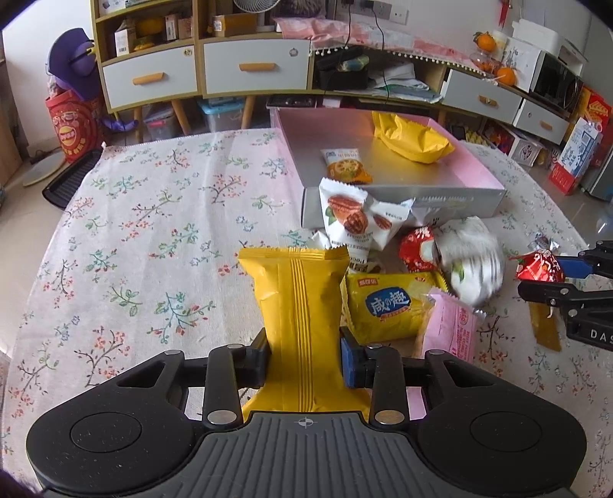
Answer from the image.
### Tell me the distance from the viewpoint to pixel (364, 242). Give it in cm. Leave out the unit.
21.4

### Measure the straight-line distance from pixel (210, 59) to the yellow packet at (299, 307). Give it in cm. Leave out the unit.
100.8

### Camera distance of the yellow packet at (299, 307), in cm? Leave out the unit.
13.0

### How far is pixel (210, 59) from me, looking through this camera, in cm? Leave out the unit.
75.4

